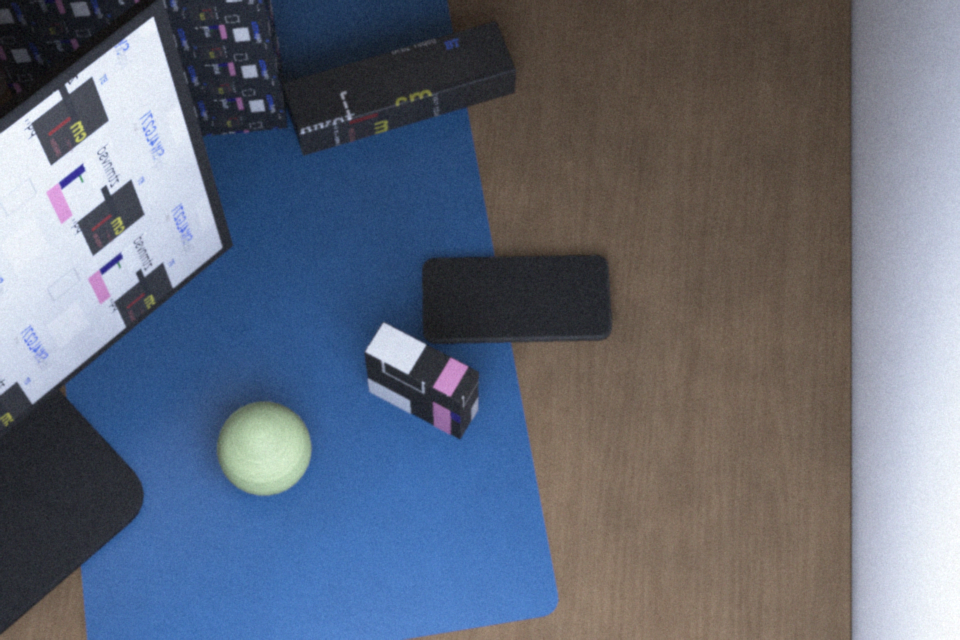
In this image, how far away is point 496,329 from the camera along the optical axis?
4.364 feet

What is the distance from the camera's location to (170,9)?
4.025 feet

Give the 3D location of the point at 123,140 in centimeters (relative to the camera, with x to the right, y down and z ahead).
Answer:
(-21.0, -10.6, 105.1)

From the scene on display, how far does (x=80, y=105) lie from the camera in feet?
3.244

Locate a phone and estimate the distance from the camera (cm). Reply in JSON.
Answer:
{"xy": [516, 299], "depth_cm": 133.9}

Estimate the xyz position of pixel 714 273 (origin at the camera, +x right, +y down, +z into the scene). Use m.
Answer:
(0.179, -0.035, 1.360)

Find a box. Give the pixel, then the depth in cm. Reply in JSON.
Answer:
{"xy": [399, 87], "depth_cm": 137.4}

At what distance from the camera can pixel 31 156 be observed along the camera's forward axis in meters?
0.989

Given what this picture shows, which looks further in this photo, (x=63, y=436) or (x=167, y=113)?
(x=63, y=436)

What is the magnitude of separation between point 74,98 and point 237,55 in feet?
1.064

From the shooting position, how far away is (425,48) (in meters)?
1.388

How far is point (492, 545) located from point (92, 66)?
0.482 meters

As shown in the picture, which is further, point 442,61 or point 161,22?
point 442,61

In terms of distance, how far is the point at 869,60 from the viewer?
1.366m

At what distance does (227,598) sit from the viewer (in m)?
1.260

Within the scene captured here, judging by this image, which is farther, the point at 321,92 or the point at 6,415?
the point at 321,92

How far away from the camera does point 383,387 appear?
4.237 ft

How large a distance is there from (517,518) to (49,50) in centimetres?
47.0

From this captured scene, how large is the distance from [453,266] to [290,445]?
0.201m
